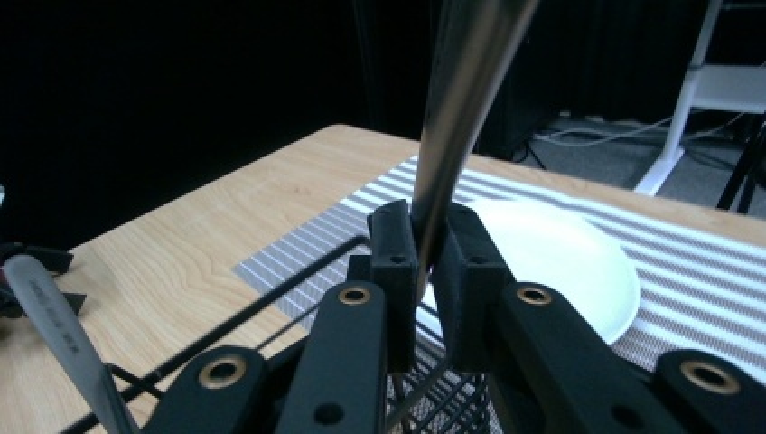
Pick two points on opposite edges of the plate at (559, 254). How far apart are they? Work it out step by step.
Real span ~ 17.6 cm
Opposite edges: (481, 200), (636, 309)
Span in pixels = sqrt((636 - 481)**2 + (309 - 200)**2) = 189 px
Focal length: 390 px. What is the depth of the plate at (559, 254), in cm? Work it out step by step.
Distance from the camera = focal length * real span / span in pixels = 390 * 17.6 / 189 = 36.3 cm
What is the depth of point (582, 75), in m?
1.921
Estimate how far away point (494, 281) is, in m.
0.074
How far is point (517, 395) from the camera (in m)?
0.068
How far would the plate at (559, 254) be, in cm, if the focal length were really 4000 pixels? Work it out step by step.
Distance from the camera = focal length * real span / span in pixels = 4000 * 17.6 / 189 = 372.5 cm
